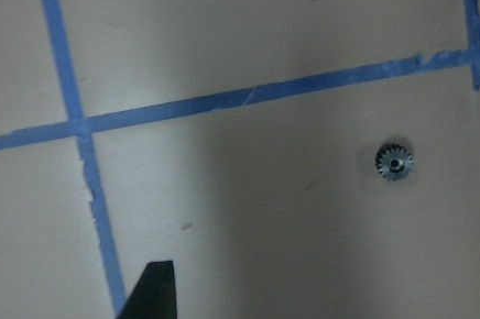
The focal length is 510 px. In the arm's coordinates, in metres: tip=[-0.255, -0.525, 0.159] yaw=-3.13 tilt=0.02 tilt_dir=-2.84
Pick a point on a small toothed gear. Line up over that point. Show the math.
Small toothed gear: at (393, 158)
Spot straight below the gripper: (305, 152)
Error right in the image ~ 0.053 m
Error up in the image ~ -0.005 m
Image right, in the arm's axes = (cos(yaw), sin(yaw)) = (cos(-3.13), sin(-3.13)) = (-1.000, -0.012)
Image up, in the arm's axes = (-sin(yaw), cos(yaw)) = (0.012, -1.000)
Move = error right * image right + error up * image up = 0.053 * (-1.000, -0.012) + (-0.005) * (0.012, -1.000) = (-0.053, 0.004) m
New position = tip + move = (-0.255, -0.525) + (-0.053, 0.004) = (-0.308, -0.521) m
Distance to move = sqrt((-0.053)**2 + 0.004**2) = 0.053 m
Already lined up (within 0.02 m)? 0.053 >= 0.02, so no
